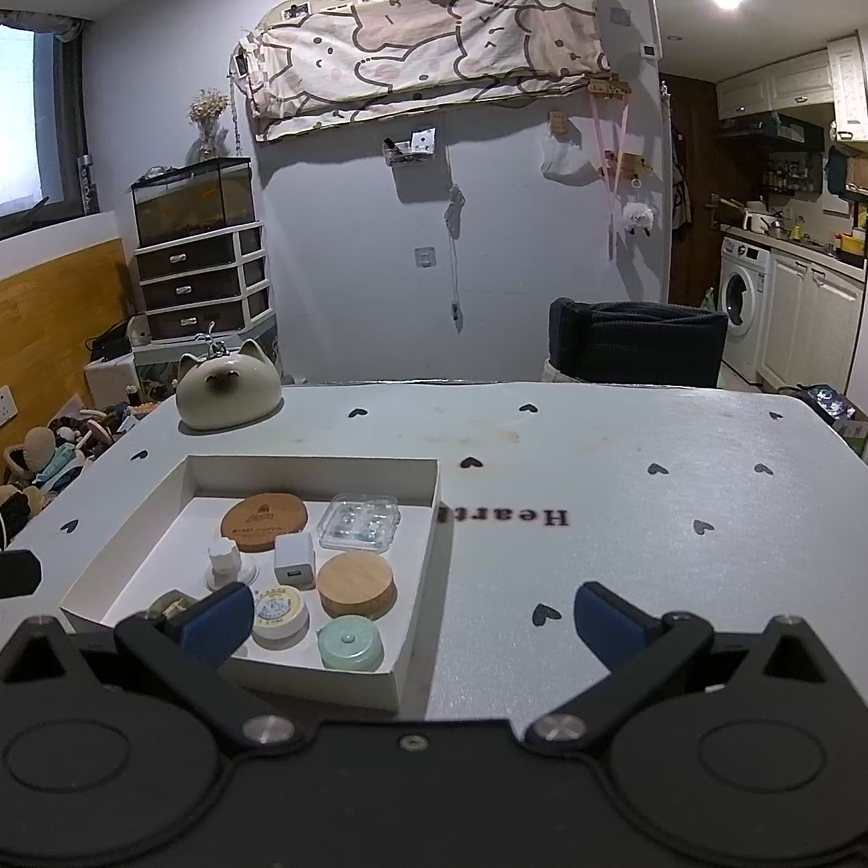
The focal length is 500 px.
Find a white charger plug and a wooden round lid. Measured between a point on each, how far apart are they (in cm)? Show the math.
White charger plug: at (294, 560), depth ≈ 43.7 cm
Wooden round lid: at (355, 587), depth ≈ 41.2 cm
Difference across the image ≈ 6.1 cm
Depth difference = 43.7 − 41.2 = 2.5 cm
Total distance = √(difference across the image² + depth difference²) = √(6.1² + 2.5²) = 6.6 cm
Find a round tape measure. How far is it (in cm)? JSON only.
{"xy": [278, 611], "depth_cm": 39.0}
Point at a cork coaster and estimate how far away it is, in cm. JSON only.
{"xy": [264, 524], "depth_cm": 51.2}
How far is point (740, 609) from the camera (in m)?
0.362
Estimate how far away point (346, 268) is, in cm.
133.0
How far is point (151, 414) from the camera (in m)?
0.827
